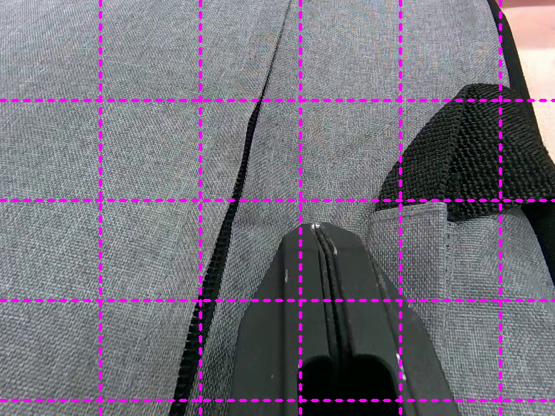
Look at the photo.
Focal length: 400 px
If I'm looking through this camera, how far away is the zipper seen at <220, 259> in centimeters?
9.1 centimeters
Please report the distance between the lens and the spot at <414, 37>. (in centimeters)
14.2 centimeters
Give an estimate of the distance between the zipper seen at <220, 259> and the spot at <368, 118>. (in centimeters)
6.4 centimeters
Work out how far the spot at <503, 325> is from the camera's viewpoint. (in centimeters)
8.5 centimeters
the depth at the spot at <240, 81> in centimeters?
12.5 centimeters
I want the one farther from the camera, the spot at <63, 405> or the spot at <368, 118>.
The spot at <368, 118>
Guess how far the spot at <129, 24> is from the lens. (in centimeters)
14.0 centimeters
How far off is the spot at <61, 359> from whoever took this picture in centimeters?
7.4 centimeters
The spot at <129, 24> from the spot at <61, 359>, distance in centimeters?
11.6 centimeters
